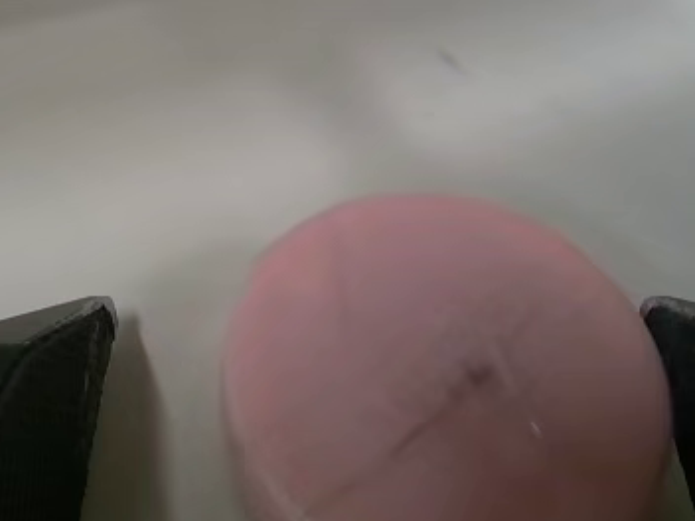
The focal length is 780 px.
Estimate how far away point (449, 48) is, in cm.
14.7
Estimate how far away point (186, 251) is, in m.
0.112
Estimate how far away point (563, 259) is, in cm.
9.5
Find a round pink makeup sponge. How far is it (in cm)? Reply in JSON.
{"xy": [447, 387], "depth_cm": 8.3}
